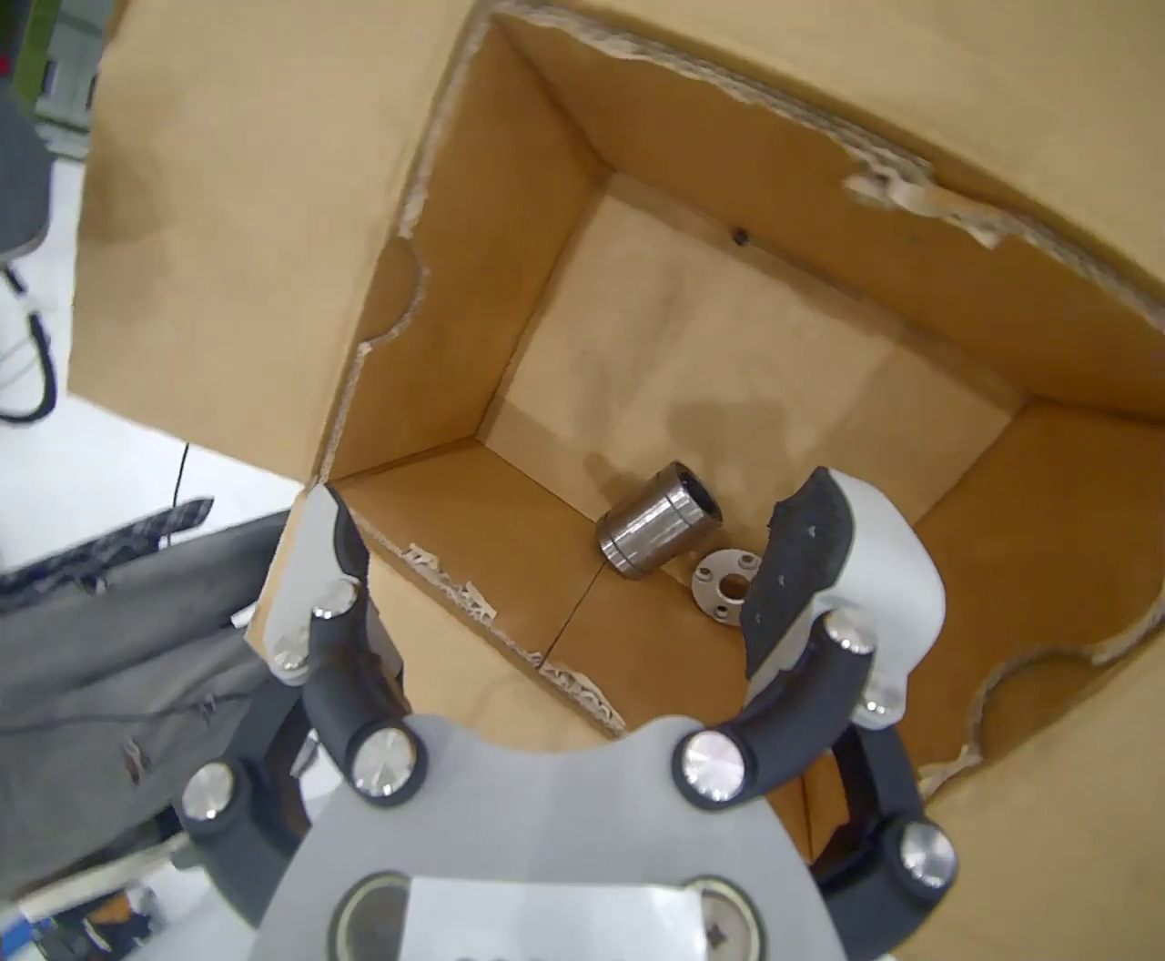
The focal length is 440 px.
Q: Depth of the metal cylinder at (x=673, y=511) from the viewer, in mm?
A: 268
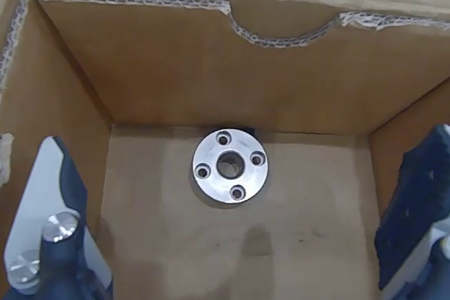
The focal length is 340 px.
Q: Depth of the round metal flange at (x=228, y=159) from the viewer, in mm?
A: 264
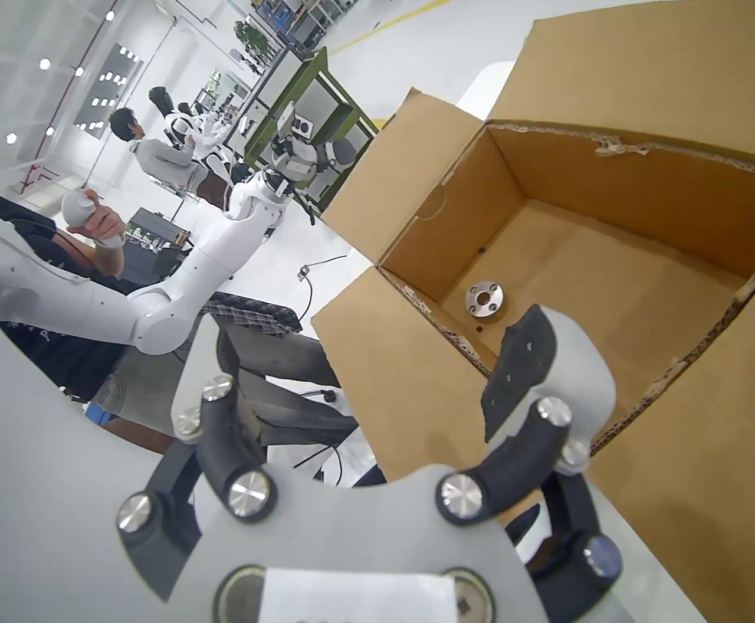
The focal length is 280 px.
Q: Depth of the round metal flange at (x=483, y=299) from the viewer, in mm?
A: 425
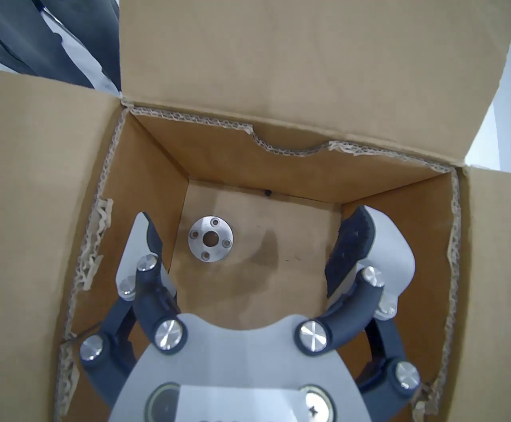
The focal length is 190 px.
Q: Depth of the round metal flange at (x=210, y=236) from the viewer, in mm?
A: 249
